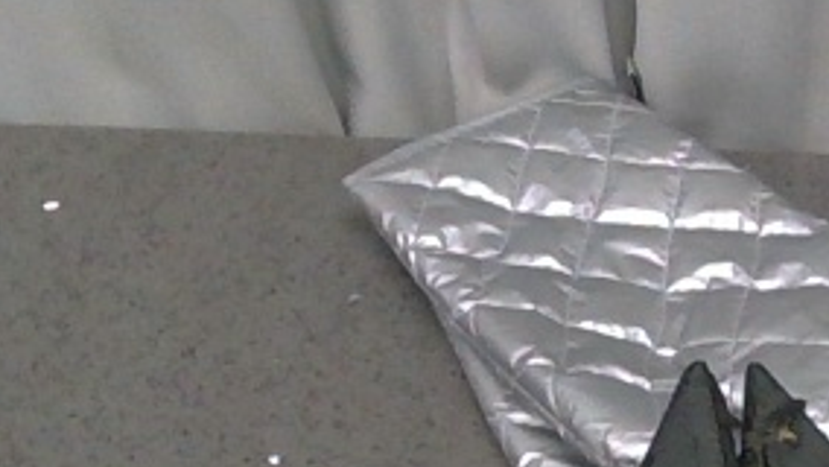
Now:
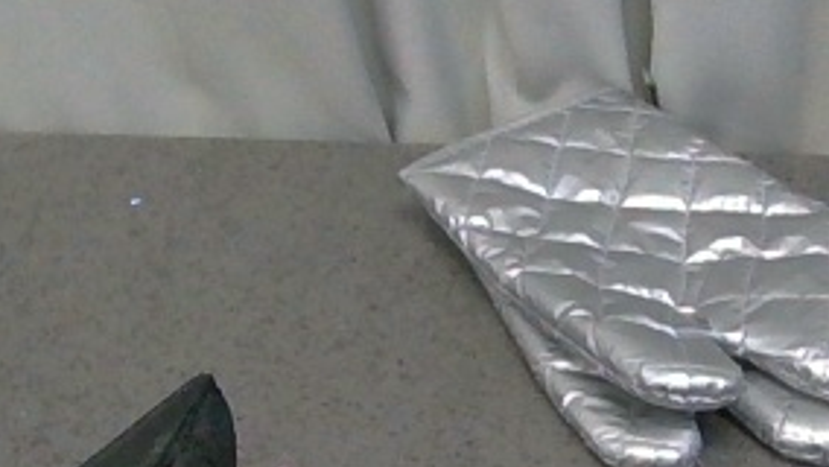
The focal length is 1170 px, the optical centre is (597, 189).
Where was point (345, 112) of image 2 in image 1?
[292, 101]
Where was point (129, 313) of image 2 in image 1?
[31, 343]
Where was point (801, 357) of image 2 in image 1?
hidden
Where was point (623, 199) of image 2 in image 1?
[597, 214]
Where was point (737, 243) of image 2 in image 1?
[726, 270]
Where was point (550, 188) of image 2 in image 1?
[515, 199]
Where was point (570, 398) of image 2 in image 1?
[528, 459]
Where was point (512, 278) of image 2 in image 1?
[465, 313]
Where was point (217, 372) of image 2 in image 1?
[125, 417]
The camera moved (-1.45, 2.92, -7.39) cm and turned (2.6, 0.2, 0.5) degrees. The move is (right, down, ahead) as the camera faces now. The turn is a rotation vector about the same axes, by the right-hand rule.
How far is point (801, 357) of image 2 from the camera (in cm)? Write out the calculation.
Match in image 1: hidden, so can't triangulate
Depth by eye ≈ 47.6 cm
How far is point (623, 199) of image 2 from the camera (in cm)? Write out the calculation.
Match in image 1: (597, 214)
Lens distortion: small
Corrected for the turn = (597, 214) rotated by (-2.6, -0.2, -0.5) degrees = (593, 267)
Parallax in y = 267 − 199 = 68 px
Pixels from centre = 267 − 189 = 78 px
Depth = (focal length × move down − pixels from centre × move ahead) / parallax = (1170 × 2.92 − 78 × (-7.39)) / 68 = (3416.4 − (-576.42)) / 68 = 3992.82 / 68 = 58.7 cm
